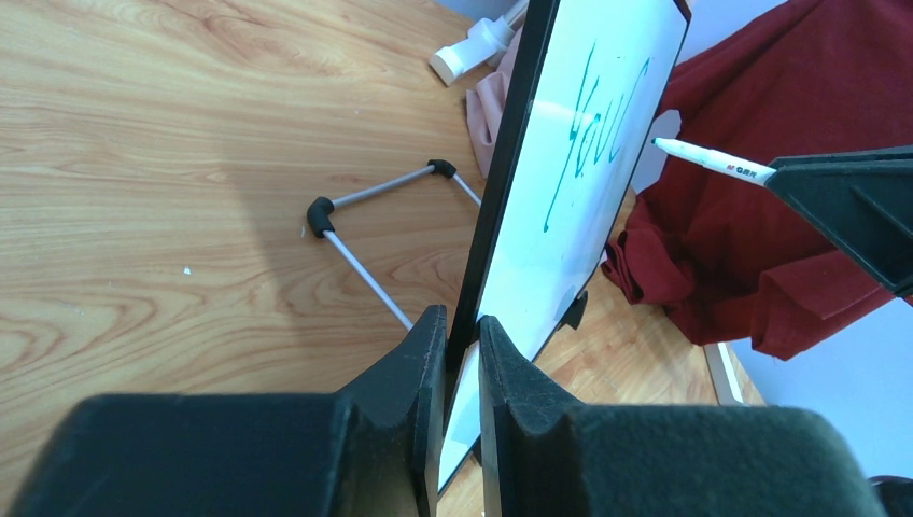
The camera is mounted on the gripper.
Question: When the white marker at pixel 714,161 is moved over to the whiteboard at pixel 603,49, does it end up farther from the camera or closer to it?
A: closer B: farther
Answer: A: closer

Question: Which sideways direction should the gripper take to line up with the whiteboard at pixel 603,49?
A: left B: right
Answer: B: right

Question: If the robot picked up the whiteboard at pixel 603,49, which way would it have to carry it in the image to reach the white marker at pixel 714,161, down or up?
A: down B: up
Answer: A: down

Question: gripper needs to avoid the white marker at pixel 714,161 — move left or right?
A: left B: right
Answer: A: left

